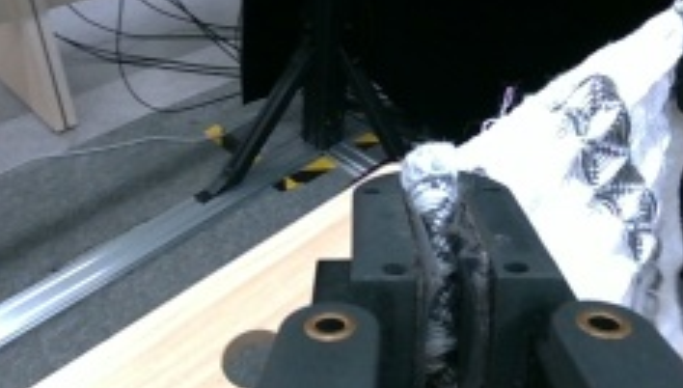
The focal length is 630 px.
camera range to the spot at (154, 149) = 164 cm.
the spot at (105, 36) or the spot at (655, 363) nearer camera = The spot at (655, 363).
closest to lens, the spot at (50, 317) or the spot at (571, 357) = The spot at (571, 357).
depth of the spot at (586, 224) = 12 cm.
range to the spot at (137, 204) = 148 cm.
